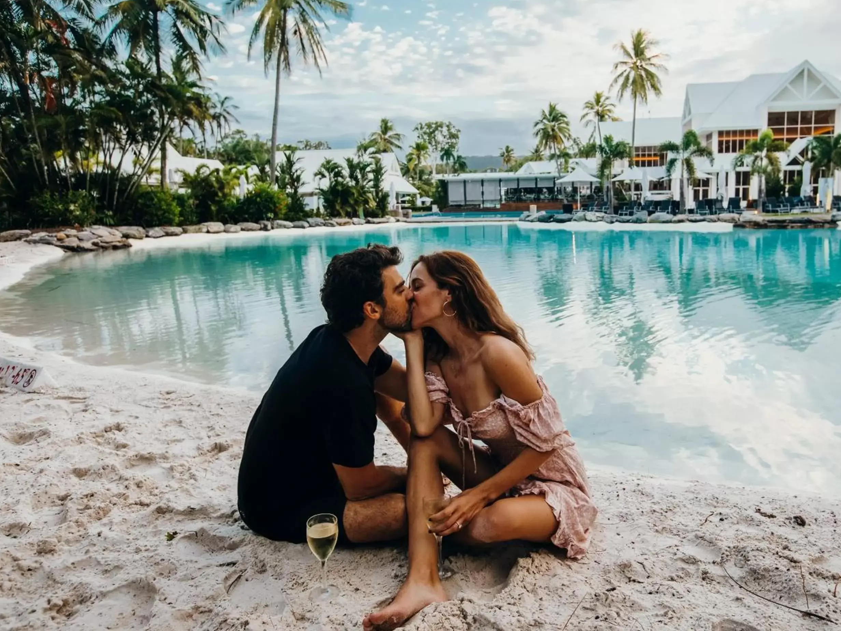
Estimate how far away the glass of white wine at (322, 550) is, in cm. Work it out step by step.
Opposite edges: (322, 513), (322, 601)
Physical span ≈ 28.7 cm
Span in pixels = 601 - 513 = 88 px
Focal length ≈ 610 px
Depth = focal length × physical span / span in pixels = 610 × 28.7 / 88 = 198.9 cm
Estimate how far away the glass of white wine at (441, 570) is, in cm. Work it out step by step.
Opposite edges: (440, 496), (441, 579)
Physical span ≈ 28.3 cm
Span in pixels = √((441 - 440)² + (579 - 496)²) = 83 px
Depth = focal length × physical span / span in pixels = 610 × 28.3 / 83 = 208.0 cm
